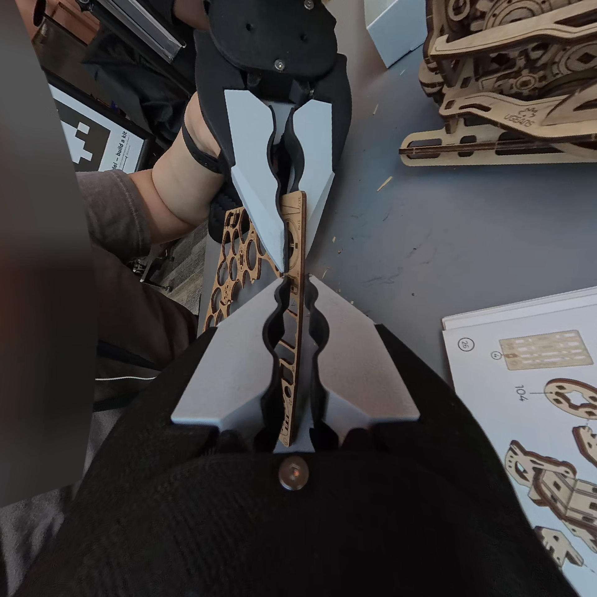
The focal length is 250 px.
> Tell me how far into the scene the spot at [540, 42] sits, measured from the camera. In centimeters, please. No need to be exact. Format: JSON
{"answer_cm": 9}
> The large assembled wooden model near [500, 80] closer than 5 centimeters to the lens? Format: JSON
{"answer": false}
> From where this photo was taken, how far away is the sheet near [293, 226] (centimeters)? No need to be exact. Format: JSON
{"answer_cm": 15}
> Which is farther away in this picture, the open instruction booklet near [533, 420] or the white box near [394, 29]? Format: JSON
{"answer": "white box"}
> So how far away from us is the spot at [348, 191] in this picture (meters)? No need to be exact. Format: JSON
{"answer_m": 0.20}
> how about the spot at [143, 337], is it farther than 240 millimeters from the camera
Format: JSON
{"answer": true}
